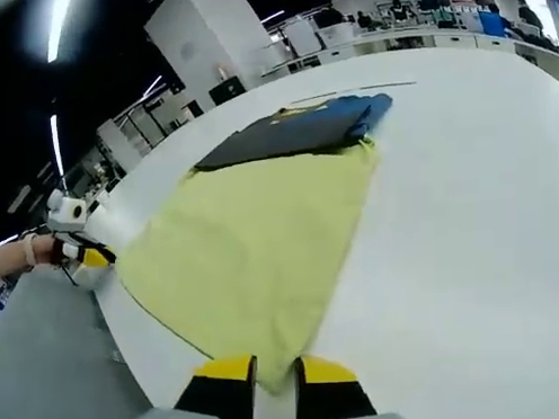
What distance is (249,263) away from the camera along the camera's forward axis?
0.587 feet

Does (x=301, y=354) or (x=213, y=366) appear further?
(x=301, y=354)

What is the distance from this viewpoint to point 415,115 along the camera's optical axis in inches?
9.84

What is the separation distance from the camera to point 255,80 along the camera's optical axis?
261.9cm

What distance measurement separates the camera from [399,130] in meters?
0.235

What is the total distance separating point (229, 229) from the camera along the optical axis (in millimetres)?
229

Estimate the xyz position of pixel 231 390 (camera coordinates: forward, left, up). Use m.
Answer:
(0.066, 0.017, -0.065)

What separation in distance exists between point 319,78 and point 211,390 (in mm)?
804

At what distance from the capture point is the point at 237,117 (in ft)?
2.318

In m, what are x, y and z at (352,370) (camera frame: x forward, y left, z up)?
(0.091, -0.036, -0.075)

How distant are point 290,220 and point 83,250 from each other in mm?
341

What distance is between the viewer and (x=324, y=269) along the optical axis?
14.4cm

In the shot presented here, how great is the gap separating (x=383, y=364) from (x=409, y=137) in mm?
216

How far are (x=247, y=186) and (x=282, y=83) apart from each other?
0.806m

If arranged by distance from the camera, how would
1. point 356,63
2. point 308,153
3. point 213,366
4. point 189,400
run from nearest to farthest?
1. point 189,400
2. point 213,366
3. point 308,153
4. point 356,63

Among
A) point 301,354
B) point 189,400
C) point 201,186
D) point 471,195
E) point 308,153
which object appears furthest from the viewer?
point 201,186

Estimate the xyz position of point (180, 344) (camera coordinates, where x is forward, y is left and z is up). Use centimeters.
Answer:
(14.7, 7.5, -10.0)

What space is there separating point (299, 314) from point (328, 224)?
2.81 inches

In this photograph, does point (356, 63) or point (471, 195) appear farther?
point (356, 63)

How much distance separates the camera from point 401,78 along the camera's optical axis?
38.8cm

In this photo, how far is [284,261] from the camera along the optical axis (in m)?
0.164

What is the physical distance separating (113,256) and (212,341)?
1.032 feet

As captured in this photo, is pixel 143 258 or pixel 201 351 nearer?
pixel 201 351
